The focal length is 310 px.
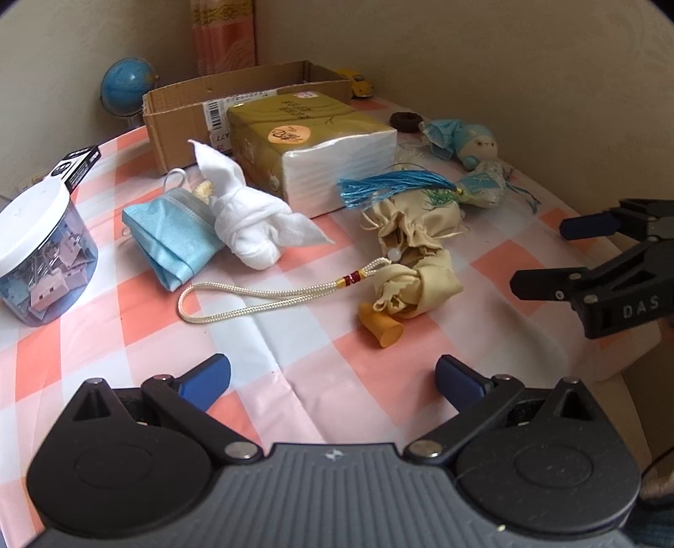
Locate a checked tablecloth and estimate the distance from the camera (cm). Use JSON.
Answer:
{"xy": [295, 346], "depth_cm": 16.0}

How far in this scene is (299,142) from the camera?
189 mm

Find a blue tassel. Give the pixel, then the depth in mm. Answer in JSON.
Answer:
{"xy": [391, 186], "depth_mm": 208}

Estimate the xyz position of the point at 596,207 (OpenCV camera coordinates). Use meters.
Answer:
(0.288, -0.083, 0.245)

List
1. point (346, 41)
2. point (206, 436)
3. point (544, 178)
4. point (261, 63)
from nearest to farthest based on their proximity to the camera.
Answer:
point (206, 436) → point (544, 178) → point (346, 41) → point (261, 63)

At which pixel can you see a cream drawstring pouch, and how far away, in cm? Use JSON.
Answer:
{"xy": [414, 236], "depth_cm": 17.4}

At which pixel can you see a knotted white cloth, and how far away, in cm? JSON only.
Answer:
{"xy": [249, 219], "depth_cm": 17.2}

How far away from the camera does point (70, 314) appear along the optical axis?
168 millimetres

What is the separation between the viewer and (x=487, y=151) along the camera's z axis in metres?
0.264

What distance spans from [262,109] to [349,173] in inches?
3.89

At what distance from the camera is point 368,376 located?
149 millimetres

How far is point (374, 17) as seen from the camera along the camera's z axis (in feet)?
1.205

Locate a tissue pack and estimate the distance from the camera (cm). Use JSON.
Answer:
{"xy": [320, 148], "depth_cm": 18.9}

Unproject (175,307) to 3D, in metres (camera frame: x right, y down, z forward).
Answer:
(-0.097, 0.015, 0.175)

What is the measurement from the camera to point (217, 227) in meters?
0.173

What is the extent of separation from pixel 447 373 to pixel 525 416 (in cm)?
4.8

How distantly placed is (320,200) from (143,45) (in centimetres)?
119.8

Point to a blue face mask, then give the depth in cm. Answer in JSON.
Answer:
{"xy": [173, 236], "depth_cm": 17.7}

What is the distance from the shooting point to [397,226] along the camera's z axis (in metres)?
0.178

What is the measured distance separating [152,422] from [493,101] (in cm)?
43.0

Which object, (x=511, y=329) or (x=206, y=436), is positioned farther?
(x=511, y=329)

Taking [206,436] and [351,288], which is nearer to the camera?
[206,436]

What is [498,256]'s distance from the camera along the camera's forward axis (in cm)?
20.7
